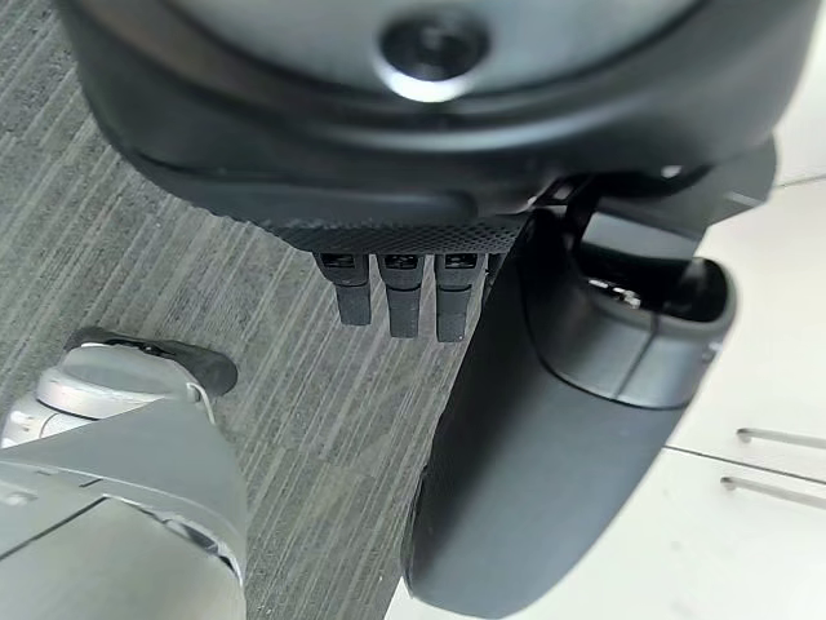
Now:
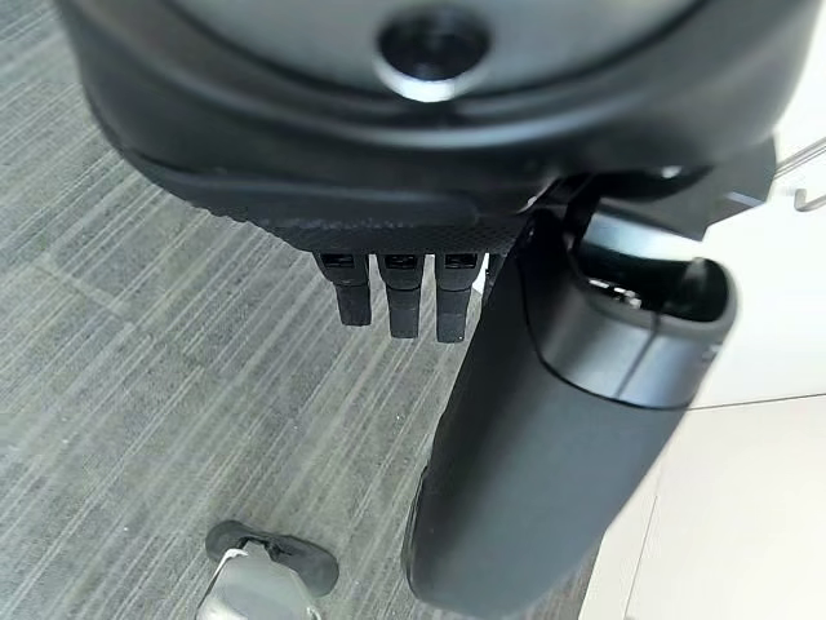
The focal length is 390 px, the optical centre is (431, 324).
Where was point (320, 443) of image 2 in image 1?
[195, 248]
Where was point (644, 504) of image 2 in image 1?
hidden
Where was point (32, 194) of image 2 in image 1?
out of view
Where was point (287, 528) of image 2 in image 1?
[168, 336]
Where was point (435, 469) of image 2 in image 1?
on the gripper
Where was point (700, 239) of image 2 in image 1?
on the gripper
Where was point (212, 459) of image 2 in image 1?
[53, 258]
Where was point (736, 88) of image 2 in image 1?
on the gripper
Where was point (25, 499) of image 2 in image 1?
out of view
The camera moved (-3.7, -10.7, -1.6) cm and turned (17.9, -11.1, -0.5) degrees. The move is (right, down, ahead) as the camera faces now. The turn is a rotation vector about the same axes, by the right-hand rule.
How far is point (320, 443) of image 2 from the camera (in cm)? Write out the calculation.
In image 1: (195, 248)
Lens distortion: small
With the camera's turn undone = (195, 248) rotated by (-17.9, 11.1, 0.5) degrees = (291, 371)
Shift in y = 371 - 443 = -72 px
Pixels from centre = 371 - 324 = 47 px
Depth = (focal length × move down - pixels from centre × move ahead) / shift = (390 × (-10.7) - 47 × (-1.6)) / (-72) = (-4173 - (-75.2)) / (-72) = -4097.8 / (-72) = 56.9 cm
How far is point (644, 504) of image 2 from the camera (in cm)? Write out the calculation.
In image 1: hidden, so can't triangulate
Depth by eye ≈ 68.8 cm
